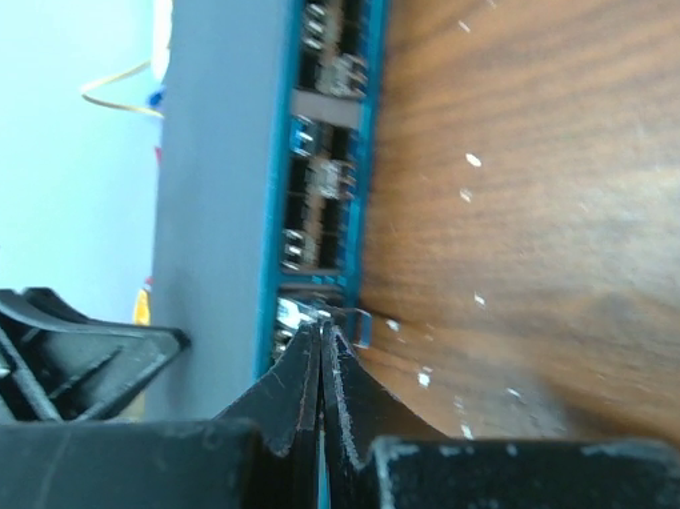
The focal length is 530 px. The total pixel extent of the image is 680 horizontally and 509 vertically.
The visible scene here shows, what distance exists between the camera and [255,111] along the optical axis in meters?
0.22

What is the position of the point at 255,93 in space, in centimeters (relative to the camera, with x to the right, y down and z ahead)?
(-3.5, -6.6, 21.8)

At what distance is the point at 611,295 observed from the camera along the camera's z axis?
0.12m

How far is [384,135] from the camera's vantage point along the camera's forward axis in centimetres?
20.6

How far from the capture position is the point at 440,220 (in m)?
0.17

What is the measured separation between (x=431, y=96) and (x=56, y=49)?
2.259 feet

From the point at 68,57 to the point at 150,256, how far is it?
0.29 meters

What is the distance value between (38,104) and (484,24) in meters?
0.70

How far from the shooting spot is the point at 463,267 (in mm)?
161

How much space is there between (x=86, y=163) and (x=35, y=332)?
0.48 m

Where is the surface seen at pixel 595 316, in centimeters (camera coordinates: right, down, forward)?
(5.8, 1.4, 12.0)

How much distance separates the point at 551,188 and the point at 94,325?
0.27m

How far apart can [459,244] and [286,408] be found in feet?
0.31

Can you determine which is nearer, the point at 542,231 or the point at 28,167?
the point at 542,231

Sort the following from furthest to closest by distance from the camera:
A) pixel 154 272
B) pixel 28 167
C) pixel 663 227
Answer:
pixel 28 167 → pixel 154 272 → pixel 663 227

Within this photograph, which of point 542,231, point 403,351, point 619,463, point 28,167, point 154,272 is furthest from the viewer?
point 28,167

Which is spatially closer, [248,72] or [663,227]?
[663,227]

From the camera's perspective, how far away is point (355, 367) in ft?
0.35

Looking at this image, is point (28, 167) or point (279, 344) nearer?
point (279, 344)

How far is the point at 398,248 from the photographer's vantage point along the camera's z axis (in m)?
0.19

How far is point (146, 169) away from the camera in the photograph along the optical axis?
75.2 centimetres

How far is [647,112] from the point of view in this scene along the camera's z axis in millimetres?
113

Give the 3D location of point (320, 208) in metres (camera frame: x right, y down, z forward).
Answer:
(-0.008, -0.018, 0.204)
